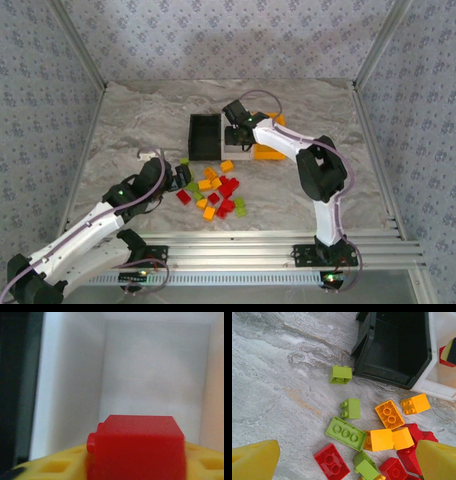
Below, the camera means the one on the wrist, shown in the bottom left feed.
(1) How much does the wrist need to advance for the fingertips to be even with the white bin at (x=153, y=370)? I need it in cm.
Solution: 7.7cm
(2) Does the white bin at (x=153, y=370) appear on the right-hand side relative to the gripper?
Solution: yes
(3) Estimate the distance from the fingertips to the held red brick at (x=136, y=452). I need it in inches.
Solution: 1.1in
